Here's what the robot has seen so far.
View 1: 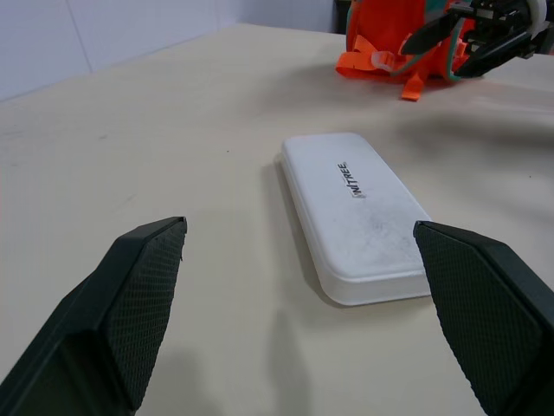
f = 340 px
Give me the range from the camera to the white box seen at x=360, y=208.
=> The depth is 23.0 centimeters.
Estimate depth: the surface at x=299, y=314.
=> Approximately 20.8 centimeters.
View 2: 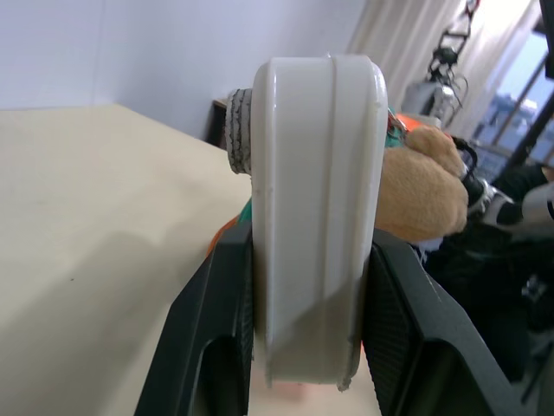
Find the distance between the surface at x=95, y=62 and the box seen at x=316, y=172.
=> Around 76.7 centimeters.
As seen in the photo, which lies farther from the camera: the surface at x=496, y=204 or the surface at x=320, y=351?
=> Looks like the surface at x=496, y=204.
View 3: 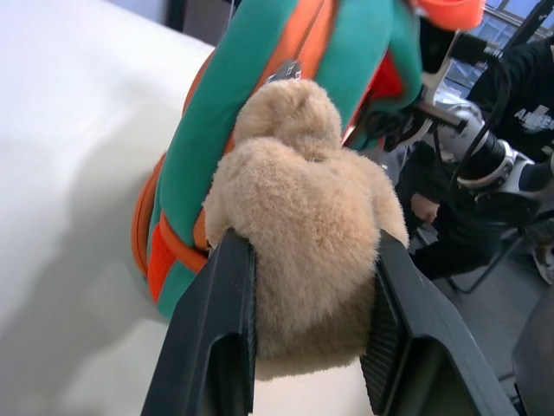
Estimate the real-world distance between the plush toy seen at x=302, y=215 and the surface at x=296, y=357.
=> 3.0 centimeters or so.
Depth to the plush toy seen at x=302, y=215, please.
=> The camera is 6.9 centimeters from the plush toy seen at x=302, y=215.
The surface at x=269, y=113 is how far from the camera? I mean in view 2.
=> The surface at x=269, y=113 sits about 6.8 centimeters away.
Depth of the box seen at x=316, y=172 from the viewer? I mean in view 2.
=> Around 6.9 centimeters.
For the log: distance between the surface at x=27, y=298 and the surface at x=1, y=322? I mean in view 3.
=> It's about 2.0 centimeters.
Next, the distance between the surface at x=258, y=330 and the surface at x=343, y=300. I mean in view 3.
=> Close to 1.8 centimeters.
